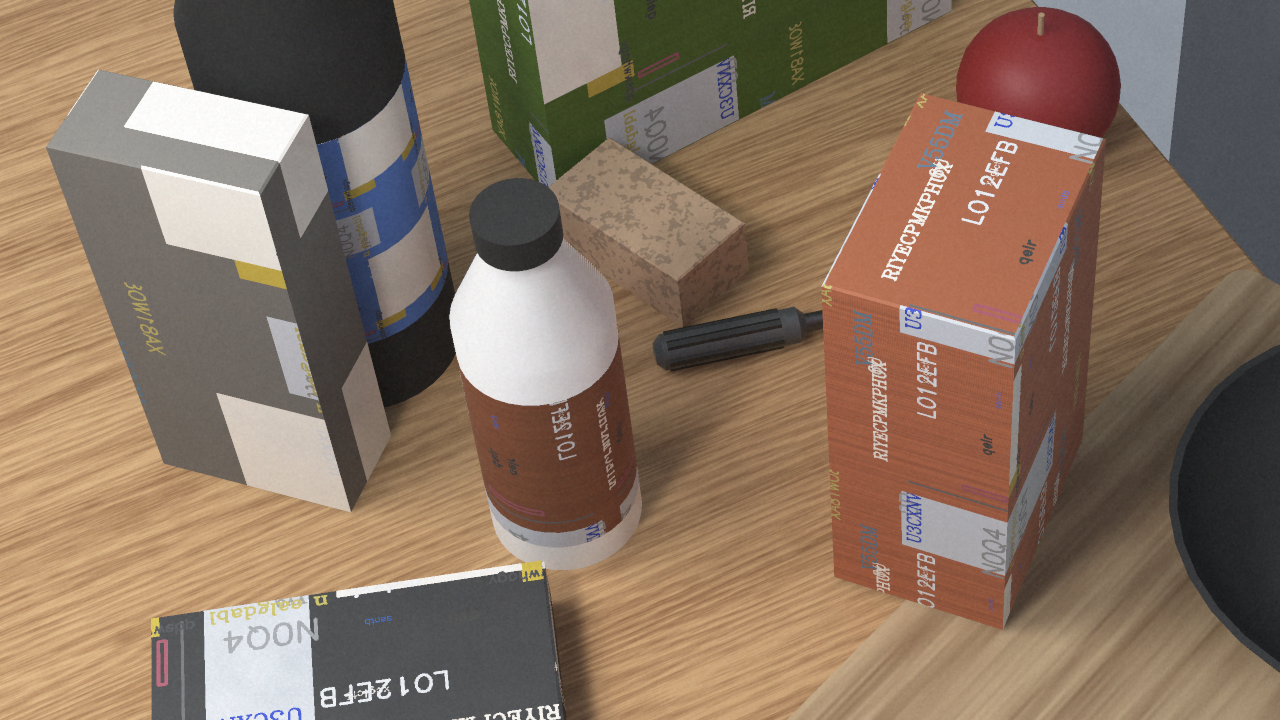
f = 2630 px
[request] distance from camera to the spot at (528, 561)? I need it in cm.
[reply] about 98.2cm
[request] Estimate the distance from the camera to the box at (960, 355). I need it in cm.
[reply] about 83.6cm
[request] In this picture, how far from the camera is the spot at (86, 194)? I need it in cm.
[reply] about 90.2cm
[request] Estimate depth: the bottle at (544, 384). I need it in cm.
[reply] about 89.5cm
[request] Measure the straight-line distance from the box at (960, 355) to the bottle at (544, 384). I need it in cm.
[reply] about 14.7cm
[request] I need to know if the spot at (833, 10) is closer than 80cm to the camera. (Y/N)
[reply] N
